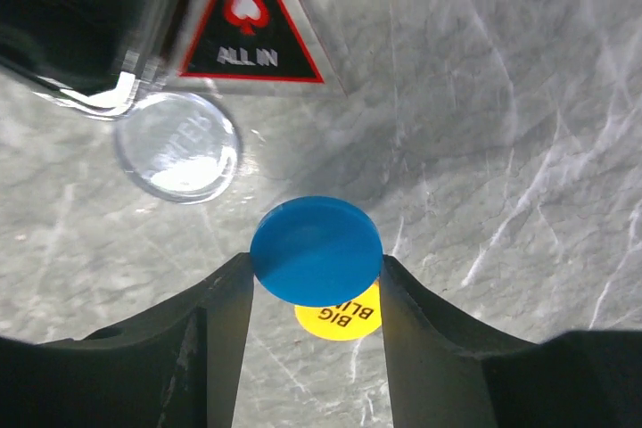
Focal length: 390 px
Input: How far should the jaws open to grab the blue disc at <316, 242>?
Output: 4.9 cm.
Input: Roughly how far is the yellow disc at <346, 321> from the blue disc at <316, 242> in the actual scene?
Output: 9.0 cm.
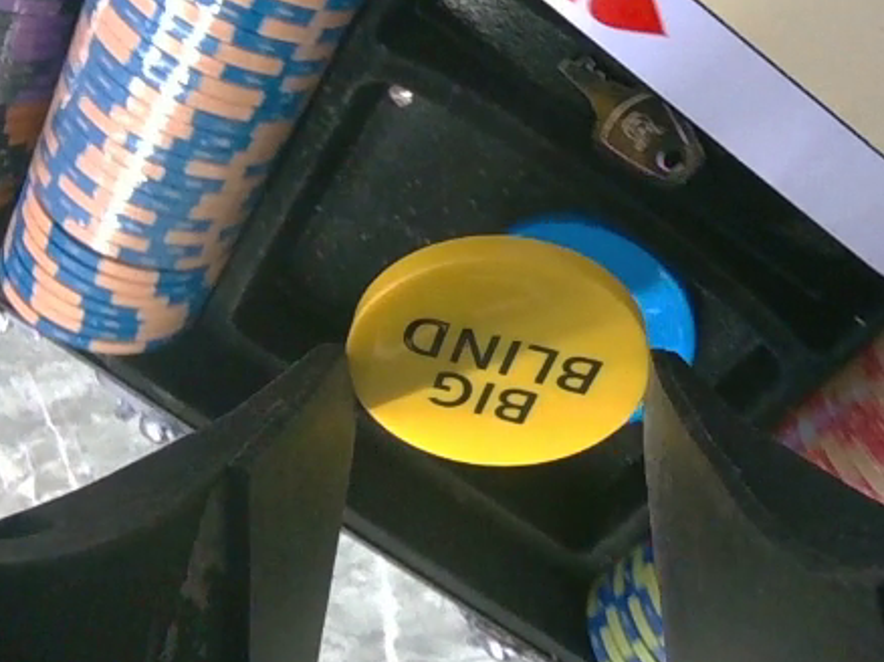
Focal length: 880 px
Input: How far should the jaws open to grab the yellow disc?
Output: 4.8 cm.
